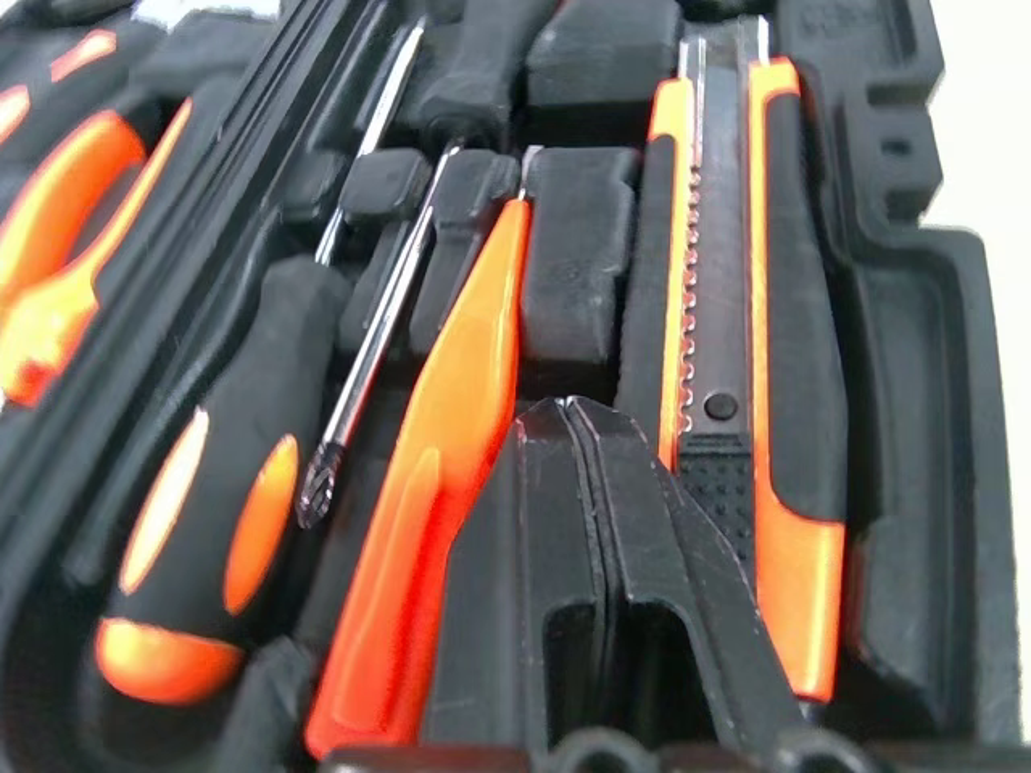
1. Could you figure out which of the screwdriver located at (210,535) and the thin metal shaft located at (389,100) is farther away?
The thin metal shaft
